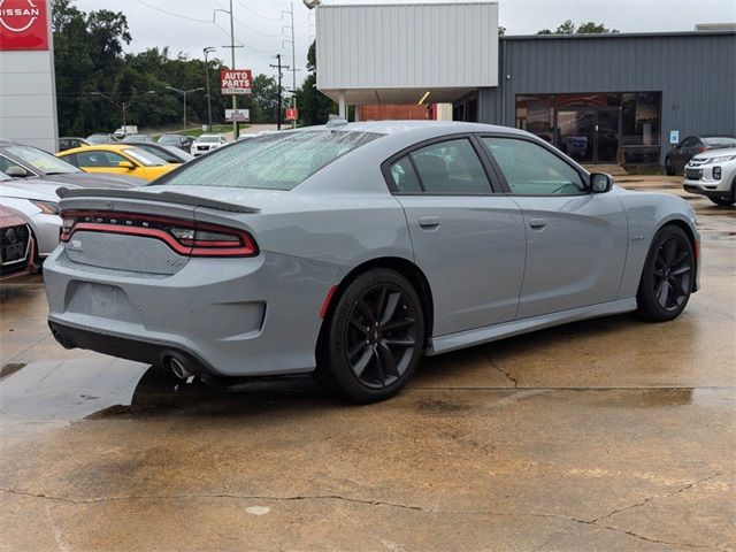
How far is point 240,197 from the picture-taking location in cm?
398

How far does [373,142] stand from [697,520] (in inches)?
102

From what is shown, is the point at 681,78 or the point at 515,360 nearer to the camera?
the point at 515,360

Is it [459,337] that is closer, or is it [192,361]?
[192,361]

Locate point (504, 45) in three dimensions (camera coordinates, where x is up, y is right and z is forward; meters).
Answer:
(8.24, 4.87, 28.62)

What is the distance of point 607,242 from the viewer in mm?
5469

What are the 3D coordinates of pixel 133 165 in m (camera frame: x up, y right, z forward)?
(1.95, -4.10, 14.04)

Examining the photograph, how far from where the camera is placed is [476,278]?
4.66 meters

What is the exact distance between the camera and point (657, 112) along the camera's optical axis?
29391mm

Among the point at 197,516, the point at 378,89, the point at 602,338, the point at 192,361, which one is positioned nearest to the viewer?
the point at 197,516

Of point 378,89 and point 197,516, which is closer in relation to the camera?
point 197,516

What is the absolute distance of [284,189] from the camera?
4.18 metres

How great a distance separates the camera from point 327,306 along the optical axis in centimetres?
400

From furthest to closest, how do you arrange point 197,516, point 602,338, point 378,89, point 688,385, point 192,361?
point 378,89 > point 602,338 > point 688,385 > point 192,361 > point 197,516

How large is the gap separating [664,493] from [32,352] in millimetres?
4276

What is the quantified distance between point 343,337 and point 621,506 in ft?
5.19

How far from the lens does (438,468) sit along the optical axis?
11.4 ft

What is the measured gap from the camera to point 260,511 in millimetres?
3102

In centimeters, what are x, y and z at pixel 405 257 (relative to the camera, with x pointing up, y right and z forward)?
(10, 20, 430)

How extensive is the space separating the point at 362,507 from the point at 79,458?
4.62ft

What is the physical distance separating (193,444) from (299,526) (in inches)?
40.1

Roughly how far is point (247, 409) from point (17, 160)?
732 centimetres

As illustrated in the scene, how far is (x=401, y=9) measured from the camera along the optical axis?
87.9ft
